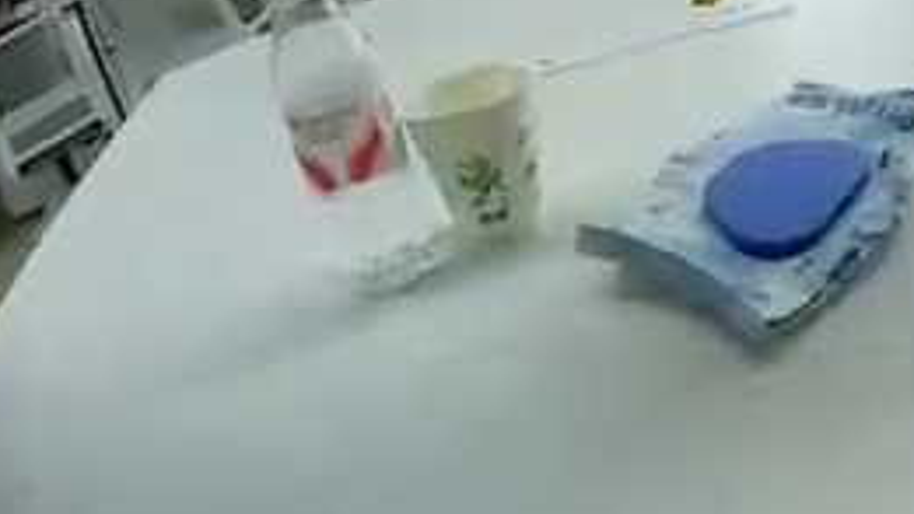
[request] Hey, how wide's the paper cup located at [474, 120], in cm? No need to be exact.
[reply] 6
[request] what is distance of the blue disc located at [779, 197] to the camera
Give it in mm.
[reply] 355
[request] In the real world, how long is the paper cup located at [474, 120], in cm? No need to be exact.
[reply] 9
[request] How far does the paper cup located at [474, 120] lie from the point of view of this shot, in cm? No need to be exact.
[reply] 36
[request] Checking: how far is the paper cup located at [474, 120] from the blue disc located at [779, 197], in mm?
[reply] 156
